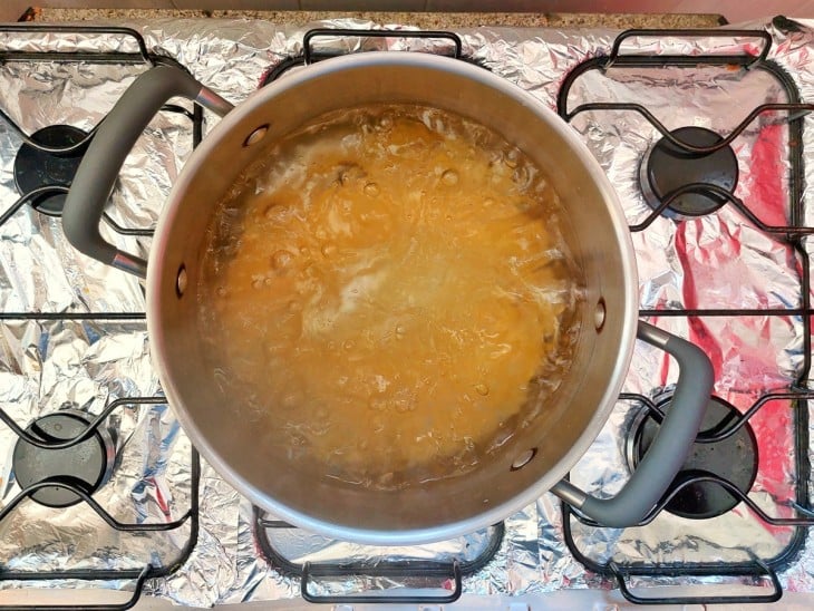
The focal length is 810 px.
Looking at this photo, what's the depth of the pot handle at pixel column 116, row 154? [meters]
Approximately 0.407 meters.

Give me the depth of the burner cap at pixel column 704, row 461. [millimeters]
Approximately 523 millimeters.

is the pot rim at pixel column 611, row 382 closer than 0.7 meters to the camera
Yes.

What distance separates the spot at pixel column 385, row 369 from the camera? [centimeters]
Approximately 48.3 centimeters.

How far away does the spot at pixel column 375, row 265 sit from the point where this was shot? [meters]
Approximately 0.481 meters.

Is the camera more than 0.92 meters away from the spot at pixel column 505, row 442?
No.

